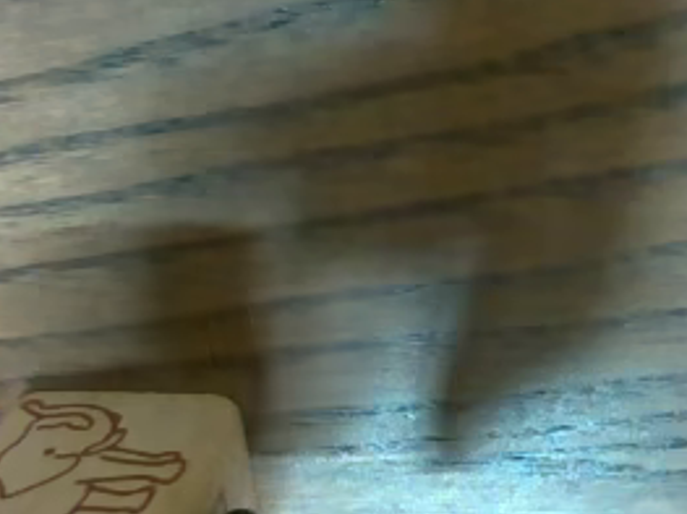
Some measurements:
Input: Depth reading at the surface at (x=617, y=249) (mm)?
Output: 89
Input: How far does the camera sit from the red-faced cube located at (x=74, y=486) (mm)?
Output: 91
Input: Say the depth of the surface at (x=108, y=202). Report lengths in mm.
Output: 96
